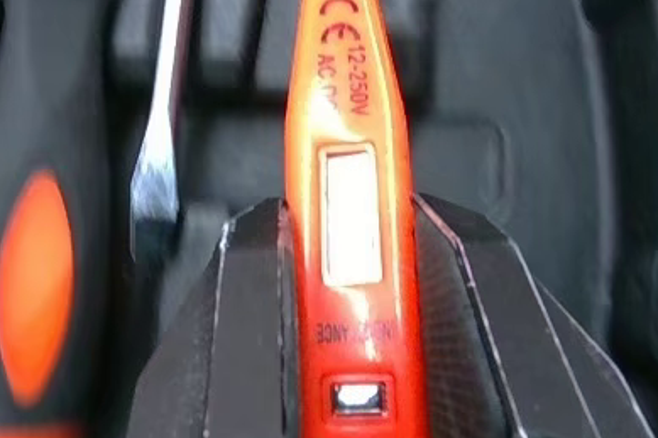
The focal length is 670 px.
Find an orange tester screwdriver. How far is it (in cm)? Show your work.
Location: (345, 104)
Edge pixels: (286, 187), (409, 182)
Span in pixels = √((409 - 286)² + (187 - 182)²) = 123 px
Physical span ≈ 1.7 cm
Depth = focal length × physical span / span in pixels = 670 × 1.7 / 123 = 9.3 cm
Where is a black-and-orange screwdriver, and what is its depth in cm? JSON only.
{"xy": [26, 256], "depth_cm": 10.2}
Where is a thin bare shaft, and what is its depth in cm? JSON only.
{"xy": [166, 51], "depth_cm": 11.6}
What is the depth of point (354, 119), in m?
0.094
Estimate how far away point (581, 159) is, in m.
0.124
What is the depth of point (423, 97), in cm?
12.7
